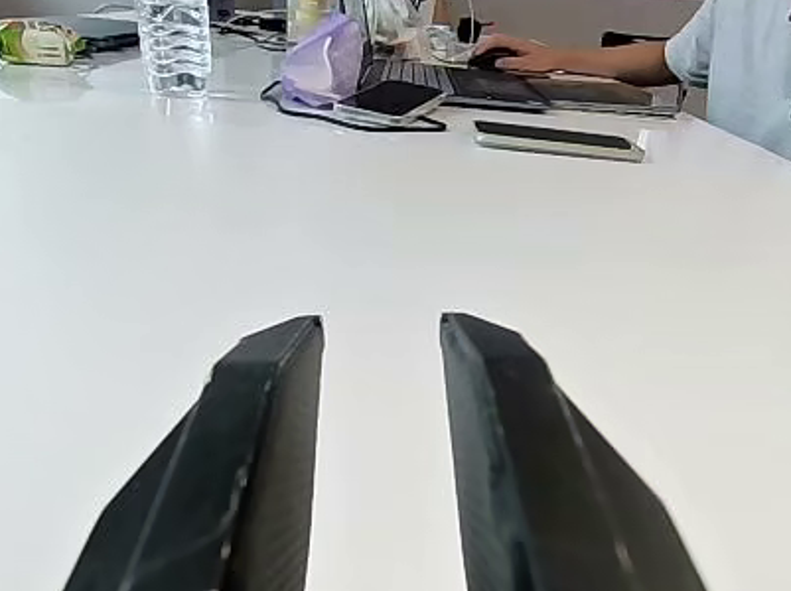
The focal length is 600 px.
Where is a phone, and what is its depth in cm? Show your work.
Pixel: (492, 134)
Edges: (479, 133), (644, 150)
Size in the image = √((644 − 479)² + (150 − 133)²) = 166 px
True size ≈ 16.6 cm
Distance = focal length × true size ÷ size in the image = 600 × 16.6 ÷ 166 = 60.0 cm
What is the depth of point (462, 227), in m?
0.40
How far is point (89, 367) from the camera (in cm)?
23.1
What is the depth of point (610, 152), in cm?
59.7
